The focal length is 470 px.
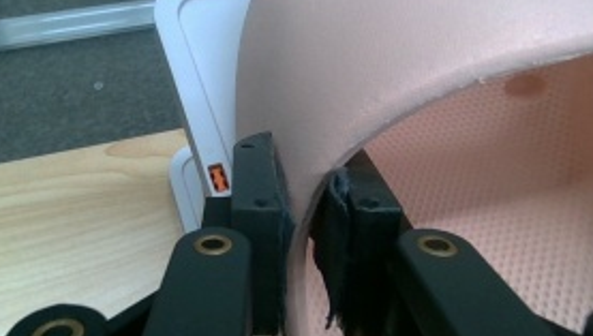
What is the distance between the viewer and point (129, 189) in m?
0.318

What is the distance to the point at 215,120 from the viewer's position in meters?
0.162

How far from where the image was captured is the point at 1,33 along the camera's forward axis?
3.411 feet

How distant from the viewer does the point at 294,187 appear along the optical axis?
0.094m

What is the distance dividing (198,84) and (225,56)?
1.8 cm

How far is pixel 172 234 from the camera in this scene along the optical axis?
31.2cm

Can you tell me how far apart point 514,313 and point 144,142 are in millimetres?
309

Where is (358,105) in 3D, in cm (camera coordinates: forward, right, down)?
(9.0, 1.1, -1.2)

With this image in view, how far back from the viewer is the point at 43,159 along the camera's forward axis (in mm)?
312

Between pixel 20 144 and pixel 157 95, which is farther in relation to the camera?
pixel 157 95

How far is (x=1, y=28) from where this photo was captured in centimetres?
104.5

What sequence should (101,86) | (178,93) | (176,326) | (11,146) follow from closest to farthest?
1. (176,326)
2. (178,93)
3. (11,146)
4. (101,86)

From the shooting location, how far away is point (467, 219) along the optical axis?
0.182 meters

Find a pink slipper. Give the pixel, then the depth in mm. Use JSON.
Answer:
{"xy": [480, 71], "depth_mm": 85}

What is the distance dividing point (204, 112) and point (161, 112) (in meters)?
0.938

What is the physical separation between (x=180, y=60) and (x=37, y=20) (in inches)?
44.59

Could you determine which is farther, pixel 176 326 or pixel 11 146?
pixel 11 146

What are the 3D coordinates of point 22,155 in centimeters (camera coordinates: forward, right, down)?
(93.5, -58.9, -2.8)
